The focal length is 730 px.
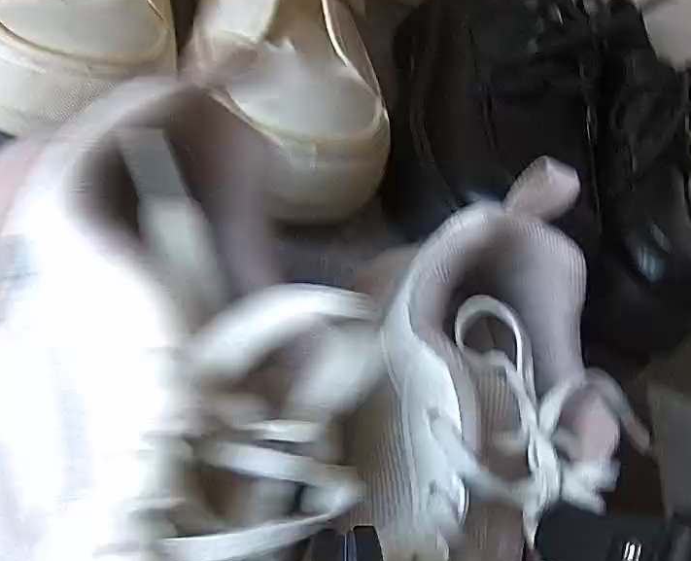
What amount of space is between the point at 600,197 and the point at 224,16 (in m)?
0.20

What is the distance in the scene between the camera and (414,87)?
37.7 centimetres

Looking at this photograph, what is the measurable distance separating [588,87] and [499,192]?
3.42 inches

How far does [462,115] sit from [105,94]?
0.540 feet

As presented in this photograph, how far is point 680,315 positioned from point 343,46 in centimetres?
21.7

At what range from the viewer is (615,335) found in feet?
1.19

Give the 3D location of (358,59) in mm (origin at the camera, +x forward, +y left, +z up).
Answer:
(332, -6, 104)

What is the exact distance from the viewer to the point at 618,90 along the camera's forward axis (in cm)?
37.1

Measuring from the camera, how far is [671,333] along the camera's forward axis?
362 millimetres

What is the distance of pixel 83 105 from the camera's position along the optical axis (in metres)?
0.27

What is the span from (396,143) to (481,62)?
0.197ft

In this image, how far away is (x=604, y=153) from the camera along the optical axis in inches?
14.45

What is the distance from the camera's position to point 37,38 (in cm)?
25.9

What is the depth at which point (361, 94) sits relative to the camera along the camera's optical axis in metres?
0.32

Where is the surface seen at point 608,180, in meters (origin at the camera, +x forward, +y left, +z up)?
(0.362, -0.136, 0.055)

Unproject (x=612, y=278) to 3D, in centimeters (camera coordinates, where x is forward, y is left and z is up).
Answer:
(35.0, -13.3, 0.3)

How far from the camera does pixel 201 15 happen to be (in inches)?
12.54
